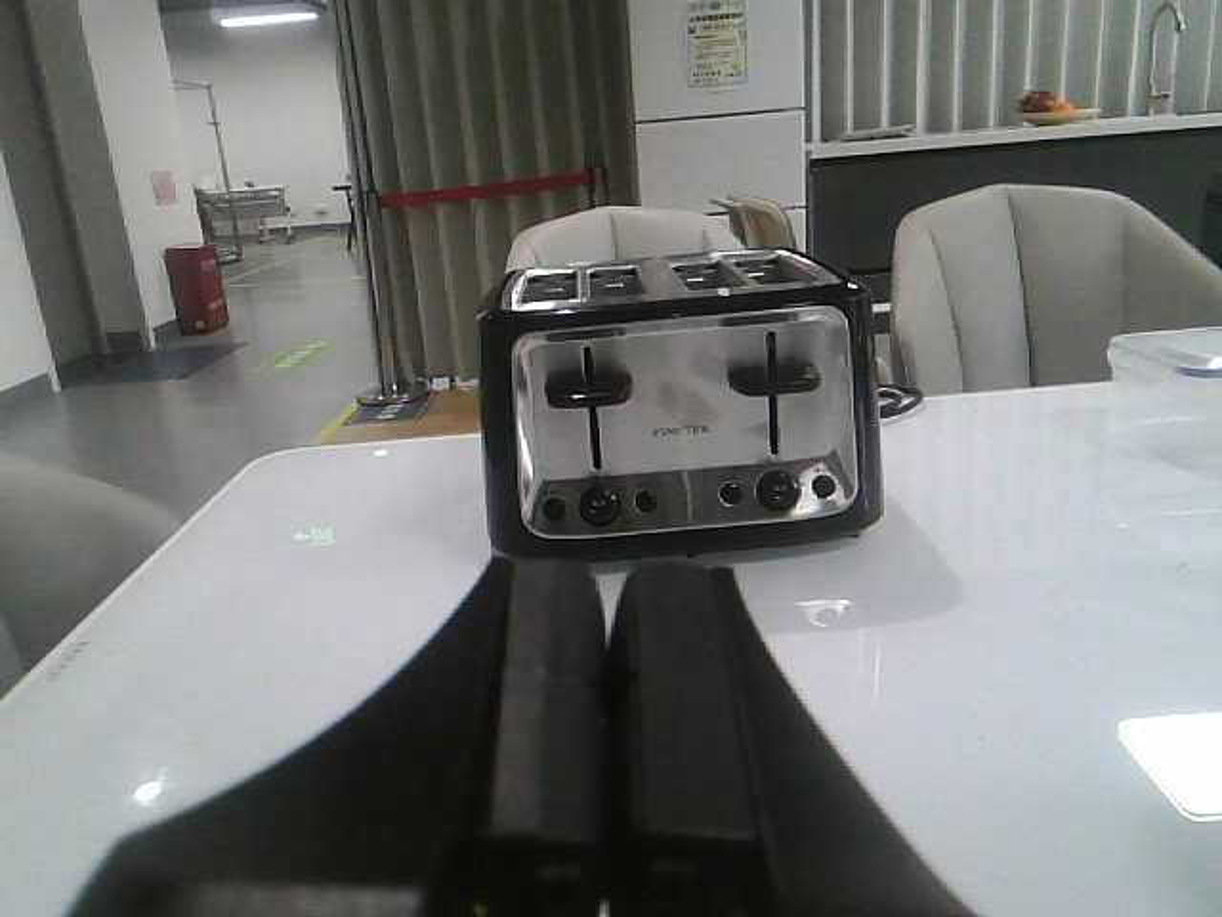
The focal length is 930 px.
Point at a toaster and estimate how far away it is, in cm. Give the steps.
Pixel: (680, 402)
Edges: (482, 418), (874, 390)
Size in the image = √((874 - 482)² + (418 - 390)²) = 393 px
Actual size ≈ 25.1 cm
Depth = focal length × actual size / size in the image = 930 × 25.1 / 393 = 59.4 cm
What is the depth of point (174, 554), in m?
0.709
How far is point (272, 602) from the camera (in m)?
0.617
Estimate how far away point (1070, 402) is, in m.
0.896
